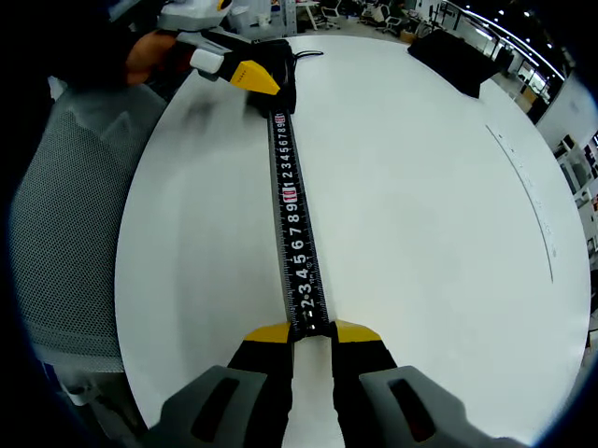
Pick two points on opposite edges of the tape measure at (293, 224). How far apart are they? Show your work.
Actual span ≈ 2.3 cm
Edge pixels: (277, 227), (309, 222)
Span in the image = √((309 − 277)² + (227 − 222)²) = 32 px
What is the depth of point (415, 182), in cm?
16.2
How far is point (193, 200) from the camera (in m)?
0.165
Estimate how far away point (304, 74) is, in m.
0.242
